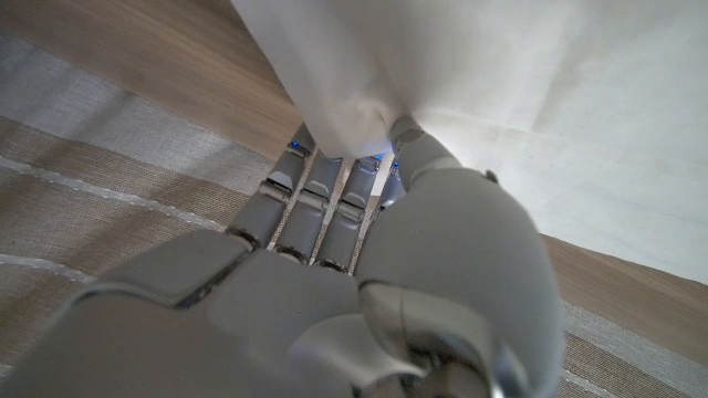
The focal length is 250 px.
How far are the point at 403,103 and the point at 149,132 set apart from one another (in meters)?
0.41

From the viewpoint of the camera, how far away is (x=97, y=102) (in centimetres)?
35.9

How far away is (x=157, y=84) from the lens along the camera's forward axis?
285 millimetres

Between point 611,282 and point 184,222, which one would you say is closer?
point 611,282

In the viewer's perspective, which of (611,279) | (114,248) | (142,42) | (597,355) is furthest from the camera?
(597,355)

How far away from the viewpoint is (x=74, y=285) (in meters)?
0.31

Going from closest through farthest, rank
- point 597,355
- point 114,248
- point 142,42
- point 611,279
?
1. point 142,42
2. point 611,279
3. point 114,248
4. point 597,355

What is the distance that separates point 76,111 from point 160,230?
207 millimetres

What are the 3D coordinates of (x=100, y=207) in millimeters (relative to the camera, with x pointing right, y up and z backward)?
(-351, 0, -334)

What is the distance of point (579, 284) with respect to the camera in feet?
0.93

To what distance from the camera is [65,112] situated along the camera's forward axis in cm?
35.1

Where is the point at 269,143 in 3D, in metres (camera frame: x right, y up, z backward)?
(-0.106, 0.071, -0.293)

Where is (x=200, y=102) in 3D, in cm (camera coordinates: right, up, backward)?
(-17.4, 10.8, -27.2)

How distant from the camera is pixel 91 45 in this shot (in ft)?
0.87

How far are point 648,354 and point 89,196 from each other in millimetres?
848

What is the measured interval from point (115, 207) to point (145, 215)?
0.04 meters

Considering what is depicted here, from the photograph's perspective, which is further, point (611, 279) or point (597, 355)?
point (597, 355)

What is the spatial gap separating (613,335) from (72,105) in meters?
0.86

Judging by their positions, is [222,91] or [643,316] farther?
[643,316]

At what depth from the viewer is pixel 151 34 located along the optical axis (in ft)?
0.62

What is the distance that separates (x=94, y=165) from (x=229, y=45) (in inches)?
13.44

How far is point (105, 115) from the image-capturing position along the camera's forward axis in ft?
1.17

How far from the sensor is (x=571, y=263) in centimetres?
23.7
